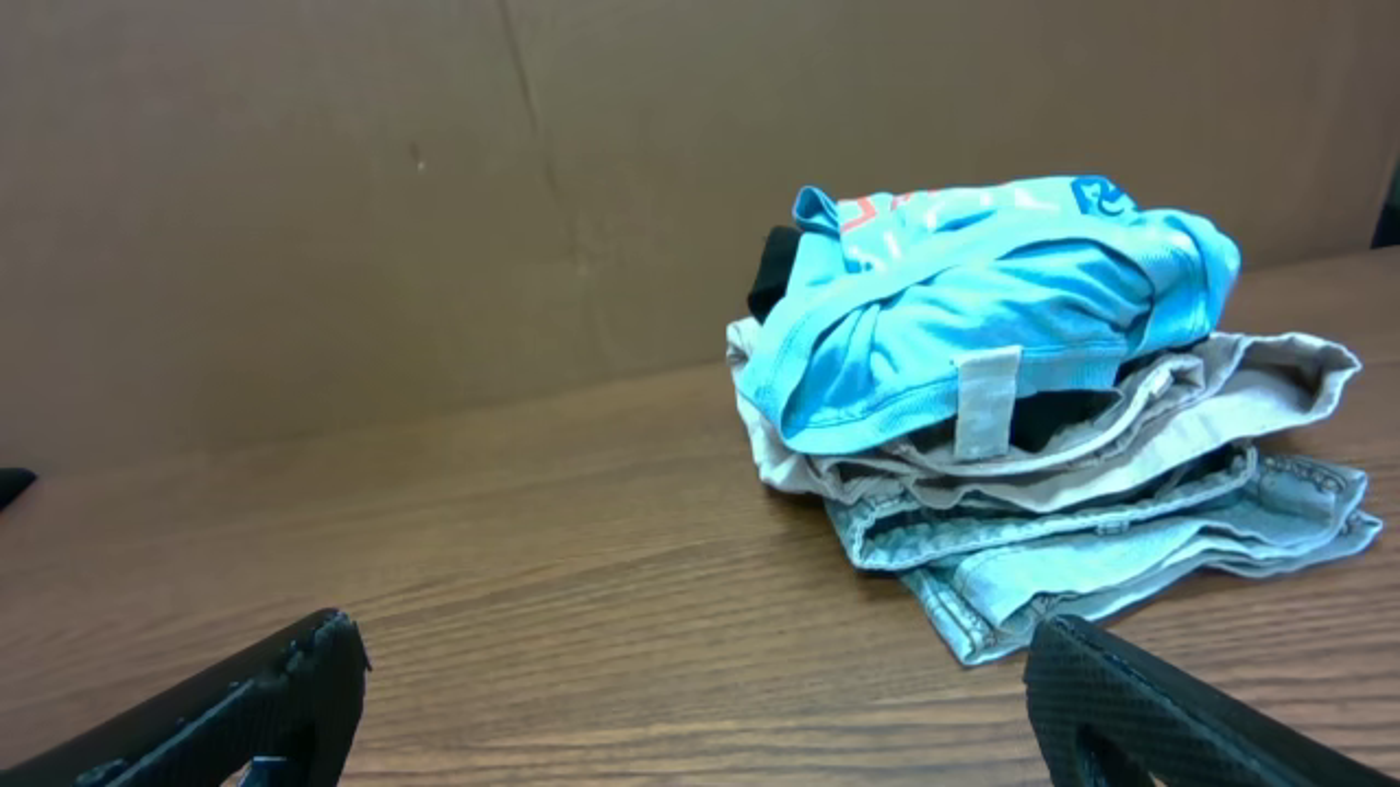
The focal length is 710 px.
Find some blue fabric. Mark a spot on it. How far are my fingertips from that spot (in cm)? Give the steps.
Where the fingertips would meet: pixel (692, 651), depth ≈ 9.5 cm
Blue fabric: pixel (1029, 263), depth ≈ 30.7 cm
Forward = object depth − fingertip depth = 30.7 − 9.5 = 21.2 cm
Right of the fingertips ≈ 14.6 cm
Down from the fingertips ≈ -9.0 cm
Total distance = √(forward² + right² + down²) = √(21.2² + 14.6² + (-9.0)²) = 27.3 cm
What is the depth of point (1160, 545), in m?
0.301
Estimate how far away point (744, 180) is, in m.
0.560
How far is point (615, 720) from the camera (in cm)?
31.3
